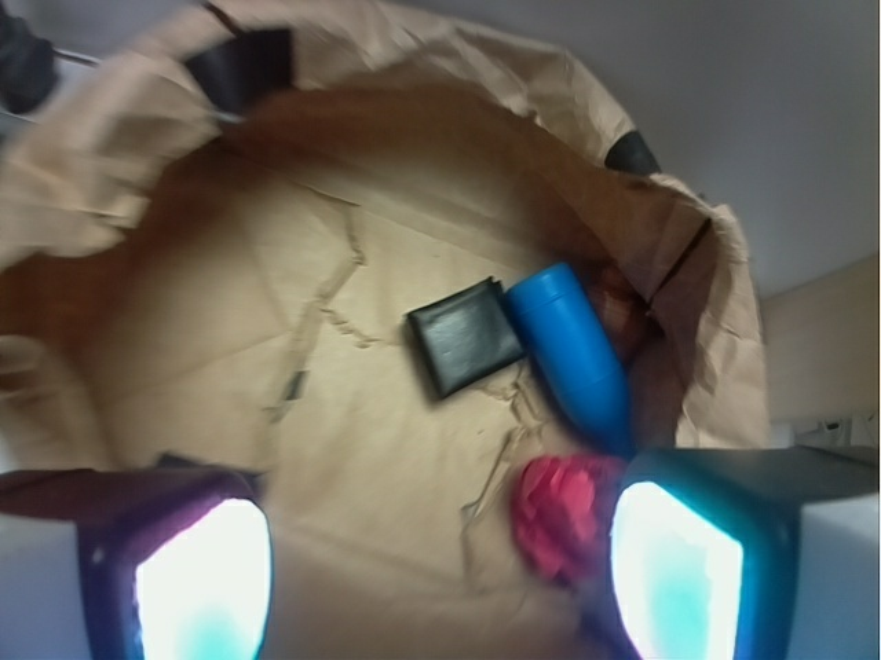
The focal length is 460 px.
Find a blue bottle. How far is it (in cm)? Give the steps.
Location: (577, 355)
Endpoints: (546, 384), (615, 349)
Apparent size = sqrt((615 - 546)^2 + (384 - 349)^2) = 77 px
True size: about 4.0 cm
Depth = focal length * true size / apparent size = 460 * 4.0 / 77 = 23.9 cm
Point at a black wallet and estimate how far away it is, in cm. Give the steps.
Location: (464, 337)
Endpoints: (419, 358), (509, 318)
Apparent size = sqrt((509 - 419)^2 + (358 - 318)^2) = 98 px
True size: about 5.5 cm
Depth = focal length * true size / apparent size = 460 * 5.5 / 98 = 25.8 cm
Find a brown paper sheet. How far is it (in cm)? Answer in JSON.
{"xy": [277, 399], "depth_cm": 23.8}
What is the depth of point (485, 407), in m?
0.263
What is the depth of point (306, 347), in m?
0.249
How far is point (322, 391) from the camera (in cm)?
24.6
